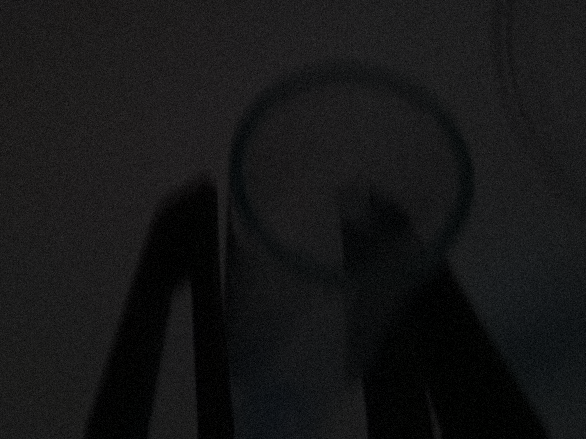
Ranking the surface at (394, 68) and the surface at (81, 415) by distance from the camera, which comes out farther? surface at (81, 415)
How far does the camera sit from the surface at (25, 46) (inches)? 11.8
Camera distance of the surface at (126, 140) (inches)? 11.3
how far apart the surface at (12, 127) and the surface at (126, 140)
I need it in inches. 2.2
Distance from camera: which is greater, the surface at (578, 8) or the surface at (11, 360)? surface at (11, 360)
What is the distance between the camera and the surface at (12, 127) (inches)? 12.3
